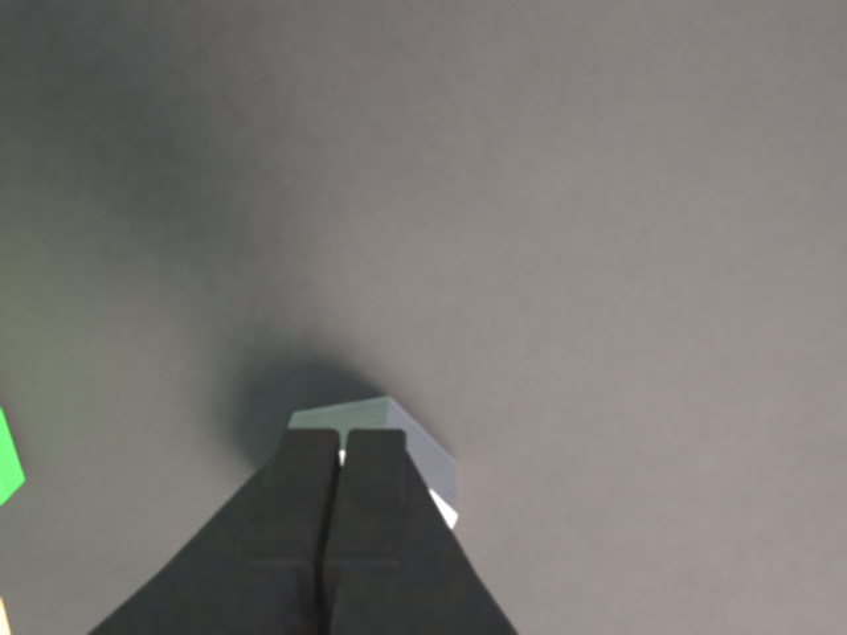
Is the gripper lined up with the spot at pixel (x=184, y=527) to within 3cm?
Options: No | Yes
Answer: No
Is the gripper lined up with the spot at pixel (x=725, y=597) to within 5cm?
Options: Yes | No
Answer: No
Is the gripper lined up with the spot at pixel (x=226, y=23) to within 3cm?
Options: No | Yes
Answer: No
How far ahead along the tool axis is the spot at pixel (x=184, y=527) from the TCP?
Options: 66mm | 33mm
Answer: 33mm
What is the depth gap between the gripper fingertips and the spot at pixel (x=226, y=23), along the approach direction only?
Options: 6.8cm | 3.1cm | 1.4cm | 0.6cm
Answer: 3.1cm
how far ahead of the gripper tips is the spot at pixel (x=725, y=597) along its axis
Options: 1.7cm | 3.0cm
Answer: 3.0cm
